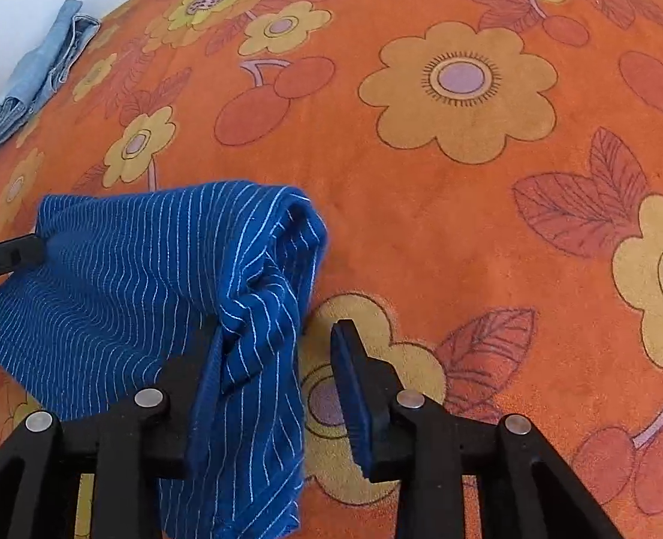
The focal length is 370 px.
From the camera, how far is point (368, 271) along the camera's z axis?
0.140 metres

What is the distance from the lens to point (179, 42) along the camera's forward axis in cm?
26.3

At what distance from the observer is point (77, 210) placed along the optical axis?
171 millimetres

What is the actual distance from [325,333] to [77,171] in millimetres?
242

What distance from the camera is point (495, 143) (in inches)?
5.66

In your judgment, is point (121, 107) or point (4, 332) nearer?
point (4, 332)

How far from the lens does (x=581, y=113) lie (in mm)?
136

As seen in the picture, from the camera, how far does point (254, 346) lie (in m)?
0.115

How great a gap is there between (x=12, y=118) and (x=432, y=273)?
0.543 meters

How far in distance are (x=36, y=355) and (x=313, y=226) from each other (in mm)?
165

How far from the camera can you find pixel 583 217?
0.121 metres

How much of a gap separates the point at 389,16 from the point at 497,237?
16.3 cm

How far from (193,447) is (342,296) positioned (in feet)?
0.273

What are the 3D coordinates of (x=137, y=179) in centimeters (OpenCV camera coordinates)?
(-12.0, -5.5, 20.2)

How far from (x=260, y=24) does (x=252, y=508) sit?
29.7cm

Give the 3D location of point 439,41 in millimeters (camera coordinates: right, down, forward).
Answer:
(66, -125, 175)

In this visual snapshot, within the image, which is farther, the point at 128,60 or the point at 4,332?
the point at 128,60

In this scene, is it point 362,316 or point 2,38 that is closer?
point 362,316

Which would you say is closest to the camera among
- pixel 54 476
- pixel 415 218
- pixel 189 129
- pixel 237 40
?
pixel 54 476

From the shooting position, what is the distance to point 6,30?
395 millimetres

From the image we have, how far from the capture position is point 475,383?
0.114 metres

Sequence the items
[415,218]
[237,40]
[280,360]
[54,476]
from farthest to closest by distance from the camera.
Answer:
1. [237,40]
2. [415,218]
3. [280,360]
4. [54,476]

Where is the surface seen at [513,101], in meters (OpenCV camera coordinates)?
(0.090, -0.077, 0.148)
